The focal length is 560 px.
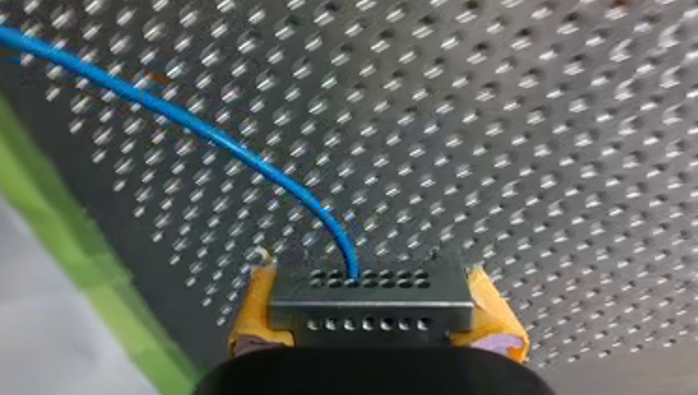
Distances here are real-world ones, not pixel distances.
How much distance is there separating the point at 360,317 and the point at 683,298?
0.997ft

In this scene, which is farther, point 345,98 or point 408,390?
point 345,98

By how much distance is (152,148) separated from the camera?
1.028 feet

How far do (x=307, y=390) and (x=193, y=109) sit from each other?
0.786 feet

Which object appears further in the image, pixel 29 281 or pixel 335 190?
pixel 29 281

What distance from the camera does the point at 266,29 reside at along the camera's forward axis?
266 mm

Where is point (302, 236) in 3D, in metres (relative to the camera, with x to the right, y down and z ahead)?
(-0.028, 0.024, 0.339)

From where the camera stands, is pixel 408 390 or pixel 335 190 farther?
pixel 335 190

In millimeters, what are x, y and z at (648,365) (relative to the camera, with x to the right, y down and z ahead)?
(202, 114, 376)

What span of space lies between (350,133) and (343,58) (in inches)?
1.58

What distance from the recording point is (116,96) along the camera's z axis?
0.973 feet

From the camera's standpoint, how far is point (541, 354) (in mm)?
380

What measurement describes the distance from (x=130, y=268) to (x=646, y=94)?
0.318 meters

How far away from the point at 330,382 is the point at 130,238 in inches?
12.08

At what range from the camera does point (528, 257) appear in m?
0.330

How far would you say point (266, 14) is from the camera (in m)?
0.262

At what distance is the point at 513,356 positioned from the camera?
11.5 cm

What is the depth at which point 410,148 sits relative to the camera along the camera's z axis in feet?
0.972

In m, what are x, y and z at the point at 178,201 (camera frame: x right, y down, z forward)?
(-0.100, 0.002, 0.333)

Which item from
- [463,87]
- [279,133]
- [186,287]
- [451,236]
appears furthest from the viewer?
[186,287]

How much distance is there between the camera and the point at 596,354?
374 millimetres

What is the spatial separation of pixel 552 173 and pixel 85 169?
0.260 meters

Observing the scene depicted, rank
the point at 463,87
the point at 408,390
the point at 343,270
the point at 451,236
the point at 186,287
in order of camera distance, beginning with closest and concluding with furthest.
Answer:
the point at 408,390, the point at 343,270, the point at 463,87, the point at 451,236, the point at 186,287
